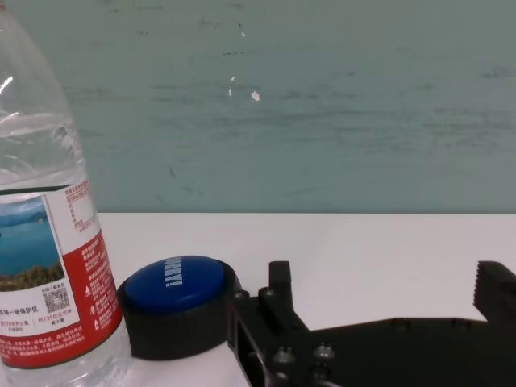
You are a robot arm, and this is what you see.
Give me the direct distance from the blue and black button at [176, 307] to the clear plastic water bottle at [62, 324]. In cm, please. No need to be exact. 7 cm
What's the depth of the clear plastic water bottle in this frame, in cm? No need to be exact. 24 cm
